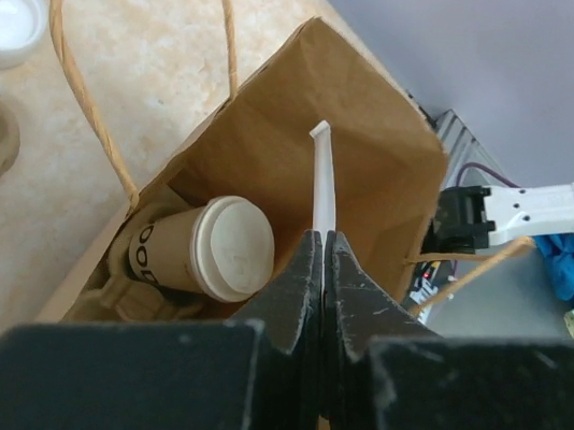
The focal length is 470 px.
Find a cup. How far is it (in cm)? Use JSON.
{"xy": [201, 253], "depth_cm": 35.9}
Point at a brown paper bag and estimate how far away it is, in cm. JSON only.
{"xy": [245, 154], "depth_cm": 39.9}
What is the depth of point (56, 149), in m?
0.459
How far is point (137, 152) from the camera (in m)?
0.507
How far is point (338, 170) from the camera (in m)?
0.357
